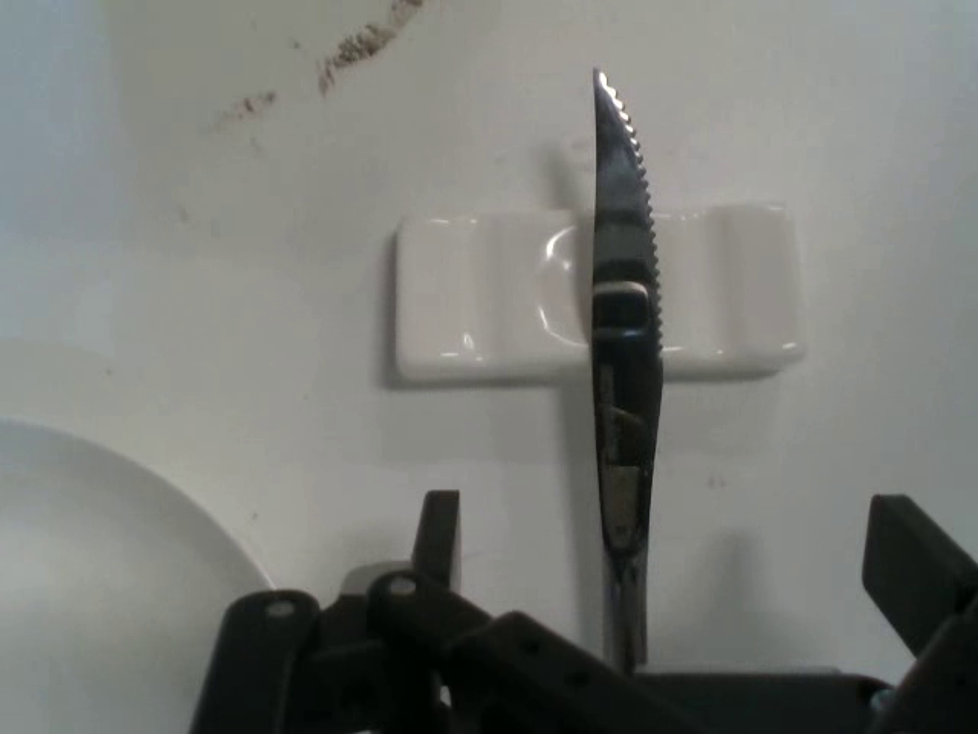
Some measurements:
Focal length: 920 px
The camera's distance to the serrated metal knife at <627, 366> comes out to 9 inches.
